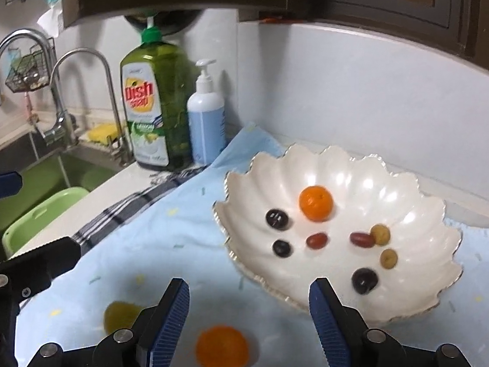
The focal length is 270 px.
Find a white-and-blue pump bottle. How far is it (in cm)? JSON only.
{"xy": [206, 115], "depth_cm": 39.8}
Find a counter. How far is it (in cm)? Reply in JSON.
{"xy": [71, 216], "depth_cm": 36.7}
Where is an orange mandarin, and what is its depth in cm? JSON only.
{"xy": [222, 349], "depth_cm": 19.3}
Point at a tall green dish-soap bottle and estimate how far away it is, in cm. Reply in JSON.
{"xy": [154, 107], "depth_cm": 38.0}
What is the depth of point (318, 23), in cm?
32.3
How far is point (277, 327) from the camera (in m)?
0.24
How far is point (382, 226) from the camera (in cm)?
30.6
